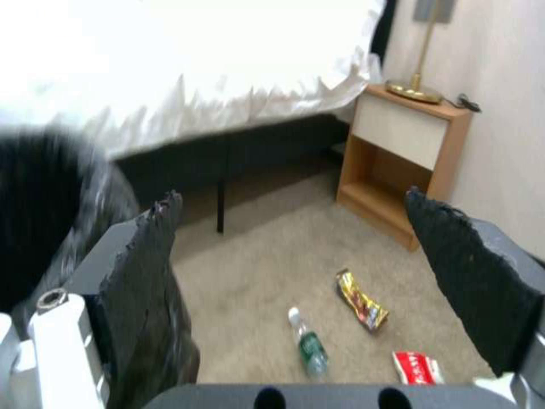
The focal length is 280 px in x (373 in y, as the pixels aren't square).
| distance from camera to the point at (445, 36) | 127.1 centimetres |
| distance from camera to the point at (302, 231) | 116.1 centimetres |
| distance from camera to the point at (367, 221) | 128.2 centimetres |
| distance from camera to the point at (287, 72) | 95.2 centimetres |
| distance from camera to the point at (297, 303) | 86.9 centimetres |
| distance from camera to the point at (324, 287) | 93.9 centimetres |
